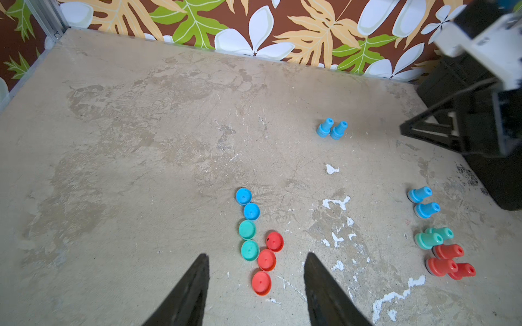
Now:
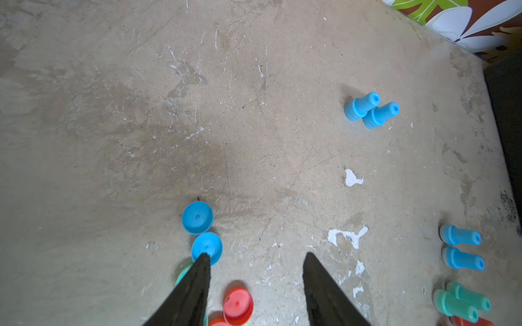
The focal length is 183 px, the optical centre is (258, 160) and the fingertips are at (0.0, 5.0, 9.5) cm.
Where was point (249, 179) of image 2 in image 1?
[267, 176]
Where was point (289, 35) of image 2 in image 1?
[274, 100]
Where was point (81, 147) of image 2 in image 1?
[184, 170]
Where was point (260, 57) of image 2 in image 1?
[261, 114]
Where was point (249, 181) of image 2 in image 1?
[267, 177]
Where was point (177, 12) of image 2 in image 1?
[216, 103]
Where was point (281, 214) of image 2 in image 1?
[290, 193]
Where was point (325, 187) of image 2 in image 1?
[314, 176]
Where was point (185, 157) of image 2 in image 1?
[231, 169]
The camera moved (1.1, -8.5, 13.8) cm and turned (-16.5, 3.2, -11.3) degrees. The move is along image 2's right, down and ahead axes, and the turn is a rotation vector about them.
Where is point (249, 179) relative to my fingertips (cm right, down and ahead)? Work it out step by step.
In image 1: (267, 176)
Lens distortion: small
Corrected for the turn = (267, 176) rotated by (16.5, -3.2, 11.3) degrees = (259, 124)
Shift in y = 124 − 179 = -55 px
Pixels from centre = 124 − 160 = -36 px
Depth = (focal length × move down − pixels from centre × move ahead) / shift = (183 × (-8.5) − (-36) × 13.8) / (-55) = (-1555.5 − (-496.8)) / (-55) = -1058.7 / (-55) = 19.2 cm
Right of the camera = (x − centre x) × depth / focal length = (249 − 258) × 19.2 / 183 = -0.9 cm
Down from the camera = (y − centre y) × depth / focal length = (179 − 160) × 19.2 / 183 = 2.0 cm
From the fingertips = (right, down, depth) − fingertips = (-0.9, 2.0, 19.2) − (0.0, 5.0, 9.5) = (-0.9, -3.0, 9.7) cm
Between the fingers? no
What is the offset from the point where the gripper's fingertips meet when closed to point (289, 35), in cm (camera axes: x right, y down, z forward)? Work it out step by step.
In image 1: (274, 100)
Lens distortion: small
Corrected for the turn = (274, 100) rotated by (16.5, -3.2, 11.3) degrees = (284, 39)
Shift in x = 284 − 289 = -5 px, too small to triangulate
Depth ≈ 24.8 cm
Right of the camera ≈ 4.2 cm
Down from the camera ≈ -15.9 cm
From the fingertips = (right, down, depth) − fingertips = (4.2, -15.9, 24.8) − (0.0, 5.0, 9.5) = (4.2, -20.9, 15.3) cm
Between the fingers? no
